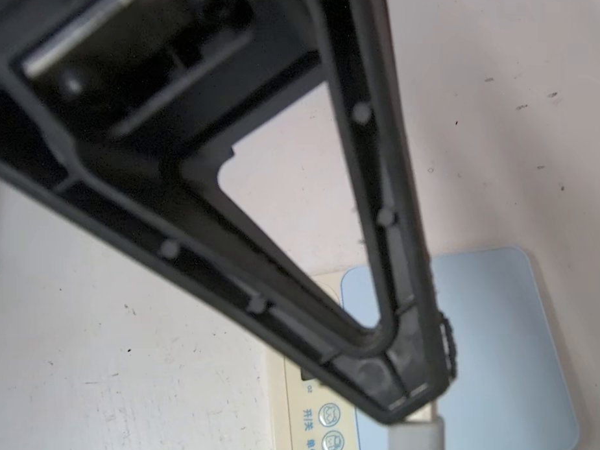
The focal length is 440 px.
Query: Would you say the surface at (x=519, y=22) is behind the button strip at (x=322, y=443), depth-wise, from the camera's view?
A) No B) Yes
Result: B) Yes
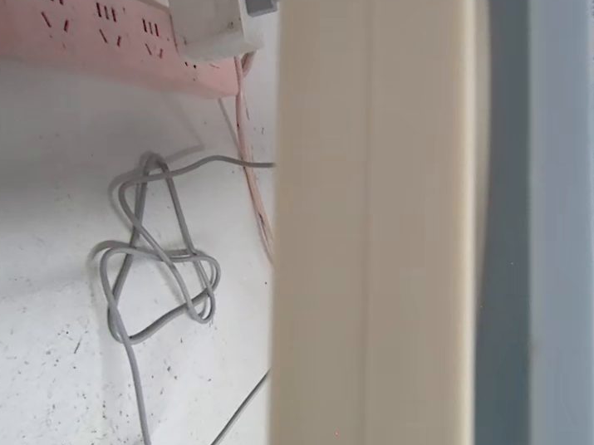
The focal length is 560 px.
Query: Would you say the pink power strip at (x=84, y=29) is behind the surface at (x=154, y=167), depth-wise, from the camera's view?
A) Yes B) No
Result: B) No
